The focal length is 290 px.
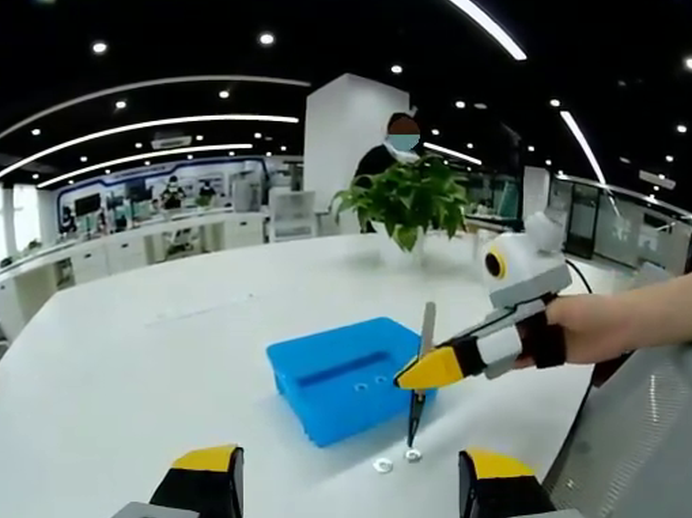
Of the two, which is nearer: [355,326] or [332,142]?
[355,326]

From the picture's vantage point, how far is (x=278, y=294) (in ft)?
1.968

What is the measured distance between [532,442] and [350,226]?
273.4 centimetres

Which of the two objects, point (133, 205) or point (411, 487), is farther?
point (133, 205)

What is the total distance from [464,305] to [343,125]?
121.26 inches

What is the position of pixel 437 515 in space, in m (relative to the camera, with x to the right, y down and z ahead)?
(0.069, 0.187, 0.140)

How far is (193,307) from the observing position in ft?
1.720

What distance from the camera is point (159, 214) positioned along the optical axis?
14.467 feet

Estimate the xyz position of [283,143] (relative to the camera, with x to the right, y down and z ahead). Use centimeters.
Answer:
(-117.4, -223.7, 507.3)

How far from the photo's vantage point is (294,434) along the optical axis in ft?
0.759

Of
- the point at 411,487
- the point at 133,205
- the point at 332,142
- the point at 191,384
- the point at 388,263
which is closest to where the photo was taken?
the point at 411,487

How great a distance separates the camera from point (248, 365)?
342 millimetres

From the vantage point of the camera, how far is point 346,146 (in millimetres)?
3127

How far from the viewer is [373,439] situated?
22.6cm

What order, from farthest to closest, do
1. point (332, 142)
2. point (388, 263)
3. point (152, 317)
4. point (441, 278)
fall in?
point (332, 142) → point (388, 263) → point (441, 278) → point (152, 317)

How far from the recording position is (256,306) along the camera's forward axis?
1.755 ft

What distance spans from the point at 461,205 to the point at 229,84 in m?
4.047

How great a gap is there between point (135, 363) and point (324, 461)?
0.323 m

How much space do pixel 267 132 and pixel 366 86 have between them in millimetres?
2473

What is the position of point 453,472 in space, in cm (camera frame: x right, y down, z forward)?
(9.3, 17.7, 18.1)

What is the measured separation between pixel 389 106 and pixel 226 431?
12.474 feet

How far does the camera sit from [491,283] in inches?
9.73

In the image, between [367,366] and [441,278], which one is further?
[441,278]
